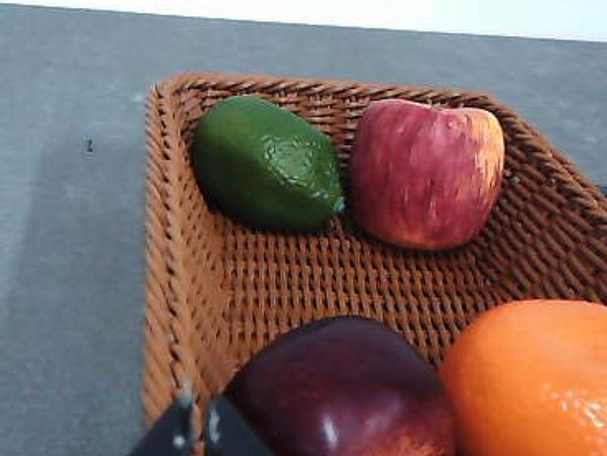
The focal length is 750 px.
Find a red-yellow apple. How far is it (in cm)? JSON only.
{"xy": [428, 172], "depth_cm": 33.3}
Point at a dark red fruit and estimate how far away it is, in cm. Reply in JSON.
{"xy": [350, 415], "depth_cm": 19.9}
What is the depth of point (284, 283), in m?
0.342
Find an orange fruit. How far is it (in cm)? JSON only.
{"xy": [579, 412], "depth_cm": 20.9}
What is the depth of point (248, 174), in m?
0.355
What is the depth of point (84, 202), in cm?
40.9
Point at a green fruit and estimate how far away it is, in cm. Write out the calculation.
Location: (268, 164)
Endpoints: (194, 128), (342, 209)
Apparent size = √((342 - 194)² + (209 - 128)²) = 169 px
Real size ≈ 8.3 cm
Distance from the camera = focal length · real size / apparent size = 750 · 8.3 / 169 = 36.8 cm
